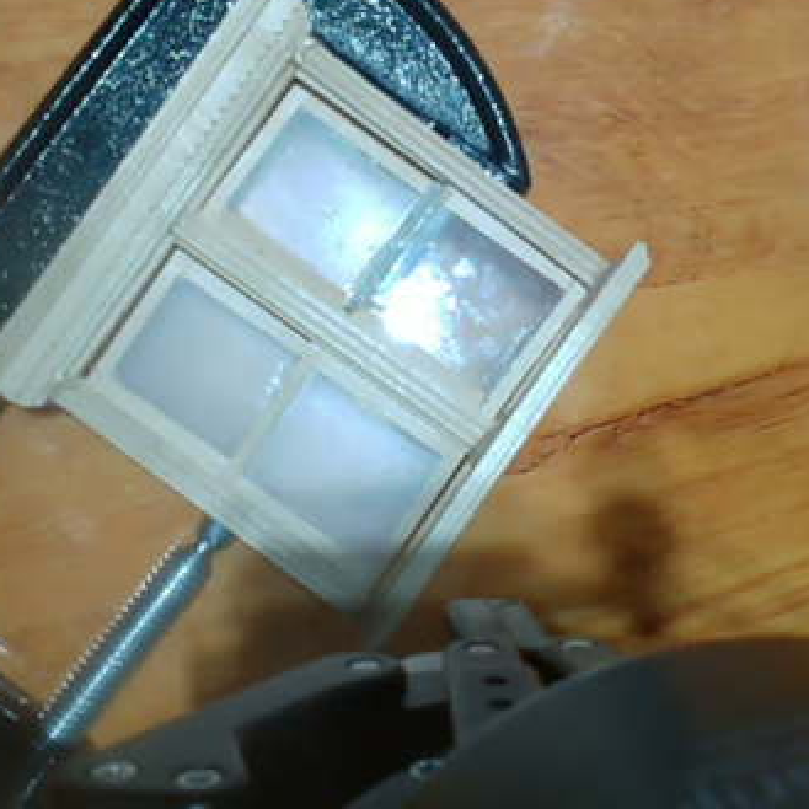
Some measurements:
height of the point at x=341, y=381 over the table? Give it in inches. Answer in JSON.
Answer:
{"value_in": 1}
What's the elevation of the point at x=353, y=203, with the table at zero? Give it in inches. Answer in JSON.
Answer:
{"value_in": 1}
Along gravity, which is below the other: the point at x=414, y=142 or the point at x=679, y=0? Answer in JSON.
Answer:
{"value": "point at x=679, y=0"}
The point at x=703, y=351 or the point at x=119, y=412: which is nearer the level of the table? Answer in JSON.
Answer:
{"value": "point at x=703, y=351"}
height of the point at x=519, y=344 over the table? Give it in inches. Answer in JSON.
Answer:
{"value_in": 1}
